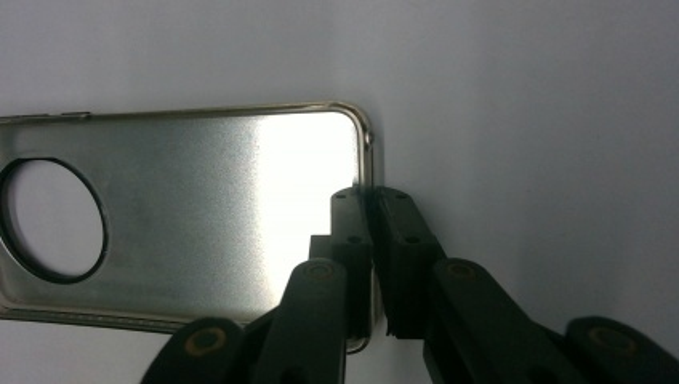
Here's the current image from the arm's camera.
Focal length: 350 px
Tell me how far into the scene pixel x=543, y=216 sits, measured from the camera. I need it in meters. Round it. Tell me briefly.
The camera is 0.10 m from pixel x=543, y=216.

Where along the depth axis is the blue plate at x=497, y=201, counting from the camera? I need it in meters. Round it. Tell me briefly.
The camera can't see the blue plate from here.

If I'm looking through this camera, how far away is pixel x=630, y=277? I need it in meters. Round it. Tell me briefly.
It's about 0.10 m away.

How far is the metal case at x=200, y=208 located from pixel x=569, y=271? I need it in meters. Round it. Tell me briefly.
approx 0.12 m

